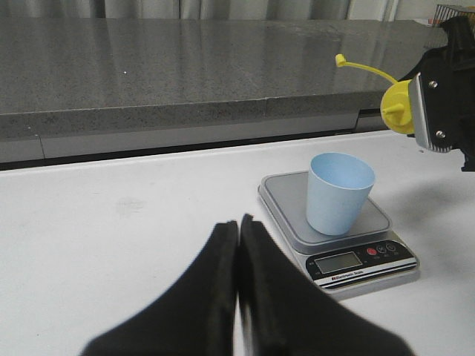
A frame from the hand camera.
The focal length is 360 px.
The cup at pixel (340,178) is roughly seven centimetres across.
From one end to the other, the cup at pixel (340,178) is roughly ten centimetres.
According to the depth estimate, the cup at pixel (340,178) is forty-six centimetres from the camera.
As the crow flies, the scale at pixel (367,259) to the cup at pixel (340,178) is ten centimetres.
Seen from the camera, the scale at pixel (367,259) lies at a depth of forty-four centimetres.
